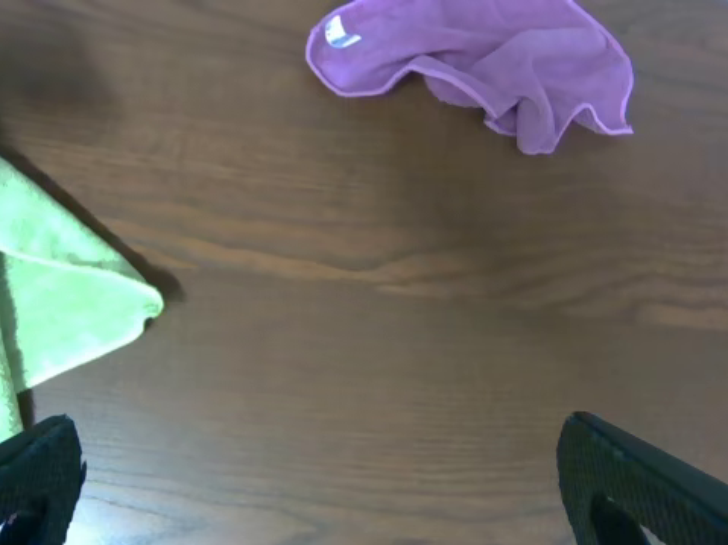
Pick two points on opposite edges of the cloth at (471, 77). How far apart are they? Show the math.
True span ≈ 28.0 cm
Edges: (318, 77), (633, 77)
Apparent span = 633 - 318 = 315 px
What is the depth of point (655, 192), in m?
0.45
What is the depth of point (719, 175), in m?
0.46
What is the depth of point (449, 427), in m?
0.38
